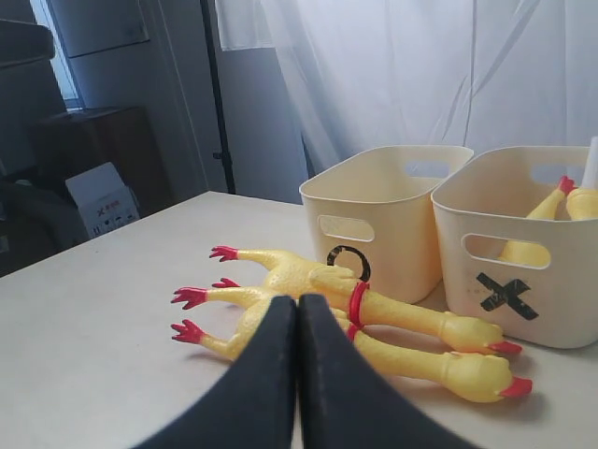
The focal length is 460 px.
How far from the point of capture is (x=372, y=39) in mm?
919

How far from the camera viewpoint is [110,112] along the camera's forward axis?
6.855 feet

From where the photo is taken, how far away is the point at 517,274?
0.44m

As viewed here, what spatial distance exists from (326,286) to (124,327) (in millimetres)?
302

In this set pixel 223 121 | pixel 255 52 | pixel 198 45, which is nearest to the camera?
pixel 223 121

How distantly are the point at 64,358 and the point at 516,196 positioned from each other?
62.7cm

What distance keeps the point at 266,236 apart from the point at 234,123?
0.80 meters

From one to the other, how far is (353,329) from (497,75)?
0.53m

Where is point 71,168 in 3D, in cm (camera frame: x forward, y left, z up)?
(210.4, 102.4, 16.3)

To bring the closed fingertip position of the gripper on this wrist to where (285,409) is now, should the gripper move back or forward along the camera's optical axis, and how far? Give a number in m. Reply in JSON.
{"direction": "back", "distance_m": 0.051}

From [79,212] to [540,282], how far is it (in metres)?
1.73

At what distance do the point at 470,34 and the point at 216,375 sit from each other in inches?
25.58

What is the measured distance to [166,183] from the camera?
2.26 meters

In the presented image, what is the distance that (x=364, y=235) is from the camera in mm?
559

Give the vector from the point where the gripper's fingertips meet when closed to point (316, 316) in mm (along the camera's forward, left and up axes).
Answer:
(-19, -5, 7)

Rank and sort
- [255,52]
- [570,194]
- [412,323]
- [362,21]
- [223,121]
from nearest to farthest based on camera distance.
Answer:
[412,323], [570,194], [362,21], [223,121], [255,52]

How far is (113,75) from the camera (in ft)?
7.35

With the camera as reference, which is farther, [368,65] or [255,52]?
[255,52]

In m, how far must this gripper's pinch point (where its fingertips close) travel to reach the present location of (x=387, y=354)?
0.33

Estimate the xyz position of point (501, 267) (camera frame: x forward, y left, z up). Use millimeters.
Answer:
(451, -199, -61)

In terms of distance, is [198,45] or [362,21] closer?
[362,21]

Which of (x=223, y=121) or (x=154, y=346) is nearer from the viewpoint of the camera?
(x=154, y=346)

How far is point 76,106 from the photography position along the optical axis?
2577 mm

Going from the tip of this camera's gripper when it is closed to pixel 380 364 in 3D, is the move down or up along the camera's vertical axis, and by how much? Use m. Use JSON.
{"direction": "down", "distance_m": 0.113}

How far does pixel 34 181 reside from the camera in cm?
201.1

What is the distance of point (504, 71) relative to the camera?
747 mm

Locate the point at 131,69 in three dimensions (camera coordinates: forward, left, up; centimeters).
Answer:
(210.9, 75.5, 61.4)
